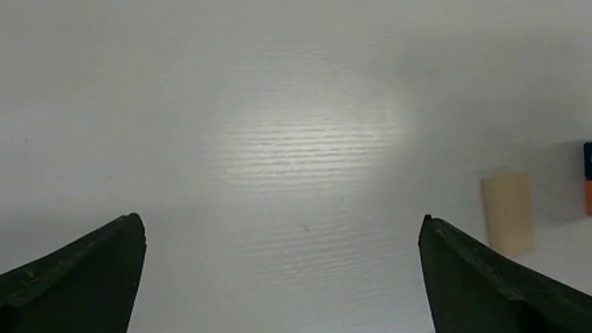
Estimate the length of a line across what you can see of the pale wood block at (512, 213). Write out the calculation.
Real size ≈ 3.5 cm
Edge pixels: (487, 216), (532, 212)
Apparent size = √((532 - 487)² + (216 - 212)²) = 45 px
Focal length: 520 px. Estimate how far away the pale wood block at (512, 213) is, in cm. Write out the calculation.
Distance = focal length · real size / apparent size = 520 · 3.5 / 45 = 40.4 cm
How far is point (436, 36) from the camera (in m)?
0.383
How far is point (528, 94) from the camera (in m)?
0.407
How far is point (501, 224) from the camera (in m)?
0.382
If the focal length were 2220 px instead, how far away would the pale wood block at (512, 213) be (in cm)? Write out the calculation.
Distance = focal length · real size / apparent size = 2220 · 3.5 / 45 = 172.7 cm
